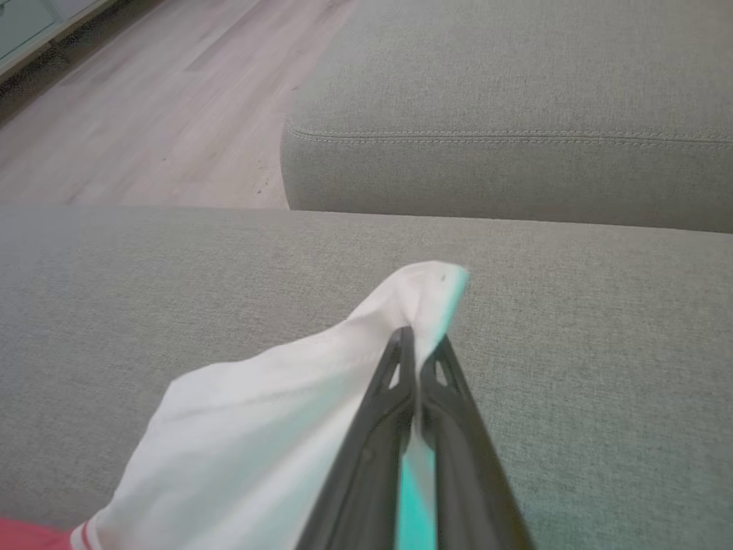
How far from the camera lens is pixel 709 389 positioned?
0.470ft

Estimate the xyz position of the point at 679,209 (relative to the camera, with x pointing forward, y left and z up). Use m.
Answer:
(0.325, -0.289, 0.063)

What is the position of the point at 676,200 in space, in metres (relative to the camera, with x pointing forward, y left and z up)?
(0.322, -0.283, 0.070)

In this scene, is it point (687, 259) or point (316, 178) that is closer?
point (687, 259)

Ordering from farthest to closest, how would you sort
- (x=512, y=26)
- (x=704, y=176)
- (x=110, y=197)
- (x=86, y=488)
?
(x=110, y=197) > (x=512, y=26) > (x=704, y=176) > (x=86, y=488)

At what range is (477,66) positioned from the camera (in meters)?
0.398

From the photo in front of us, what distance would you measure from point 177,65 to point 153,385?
1.829 metres

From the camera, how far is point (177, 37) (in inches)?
75.06

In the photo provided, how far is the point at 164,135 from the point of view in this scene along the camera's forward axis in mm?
1312

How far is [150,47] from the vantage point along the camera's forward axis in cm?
190.7

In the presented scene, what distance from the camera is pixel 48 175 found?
4.414 feet

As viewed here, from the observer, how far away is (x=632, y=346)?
0.541ft

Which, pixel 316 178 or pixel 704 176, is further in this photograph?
pixel 316 178

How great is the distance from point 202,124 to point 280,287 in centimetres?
123.6

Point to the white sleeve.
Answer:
(250, 433)

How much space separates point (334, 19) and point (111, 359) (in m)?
1.693

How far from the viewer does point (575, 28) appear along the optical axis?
0.392m

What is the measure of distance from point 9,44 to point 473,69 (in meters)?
2.217
